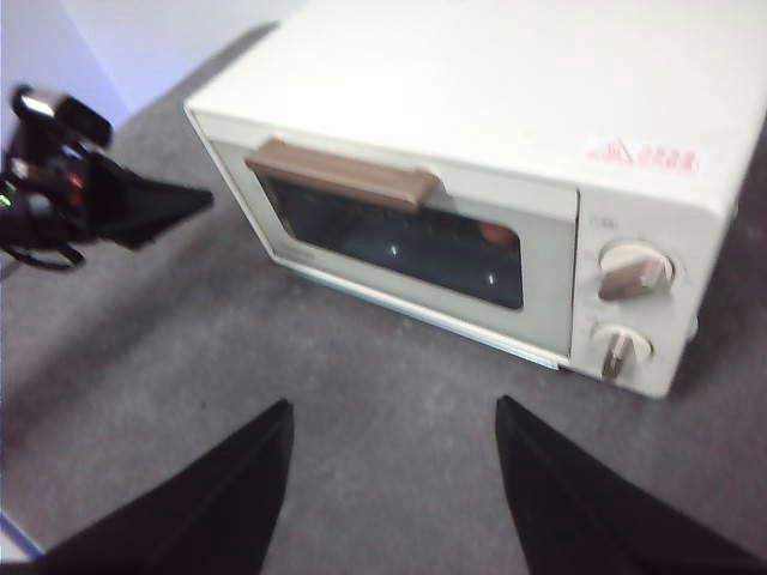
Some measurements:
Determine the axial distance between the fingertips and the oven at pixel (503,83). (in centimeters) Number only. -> 24.4
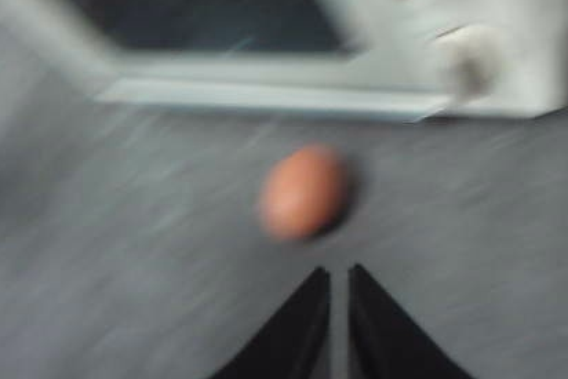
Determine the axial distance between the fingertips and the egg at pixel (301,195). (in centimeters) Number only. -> 21.7
